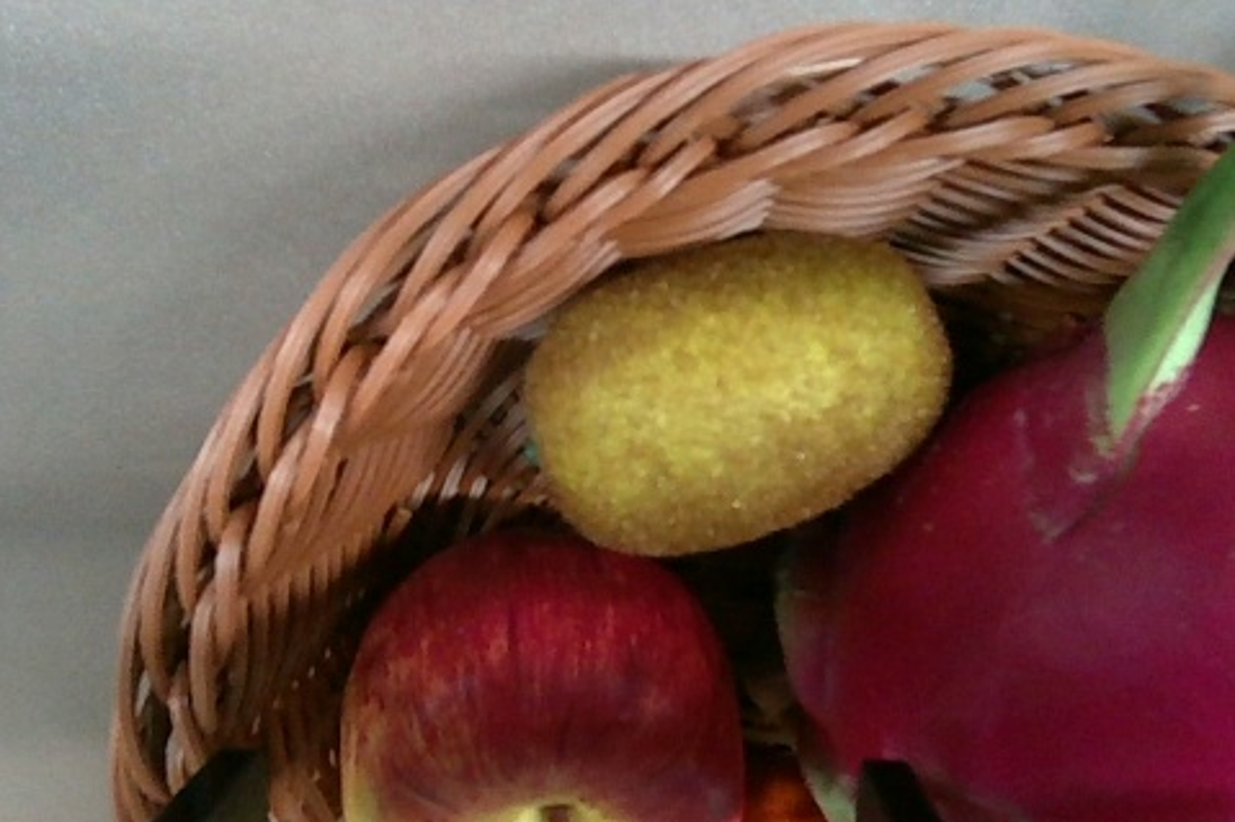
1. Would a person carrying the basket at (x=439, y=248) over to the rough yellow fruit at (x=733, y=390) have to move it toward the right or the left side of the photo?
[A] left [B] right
B
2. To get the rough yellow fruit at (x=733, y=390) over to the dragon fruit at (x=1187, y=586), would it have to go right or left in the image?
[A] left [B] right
B
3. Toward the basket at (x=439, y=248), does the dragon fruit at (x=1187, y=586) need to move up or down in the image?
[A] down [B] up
B
